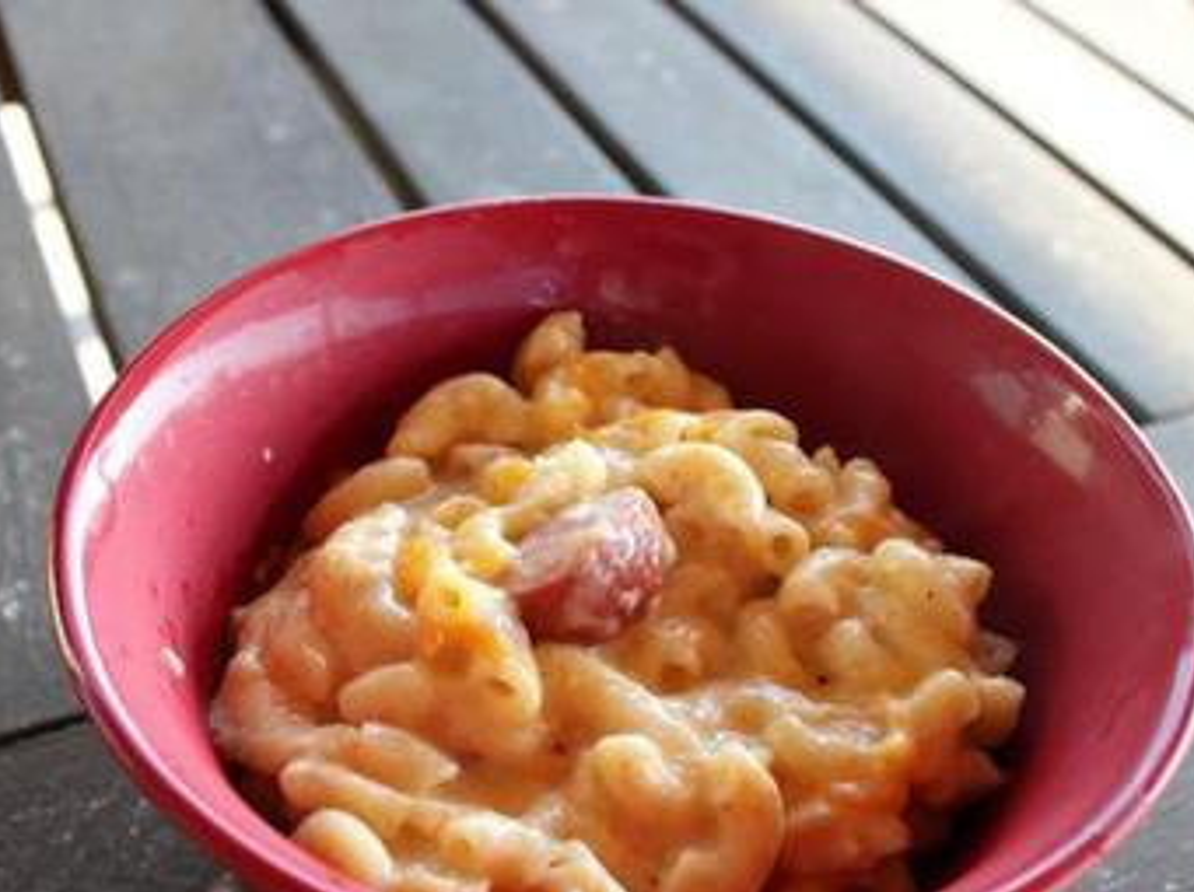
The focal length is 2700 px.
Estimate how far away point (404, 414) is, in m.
0.432
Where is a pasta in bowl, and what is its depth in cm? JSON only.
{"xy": [628, 617], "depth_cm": 38.2}
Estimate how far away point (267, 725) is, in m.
0.375
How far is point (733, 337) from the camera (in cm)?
43.3
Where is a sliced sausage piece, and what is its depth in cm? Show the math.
Pixel: (593, 568)
Edge pixels: (523, 620), (660, 515)
Size in pixels = sqrt((660 - 523)^2 + (620 - 515)^2) = 173 px
Physical size ≈ 2.4 cm
Depth = focal length * physical size / size in pixels = 2700 * 2.4 / 173 = 37.5 cm
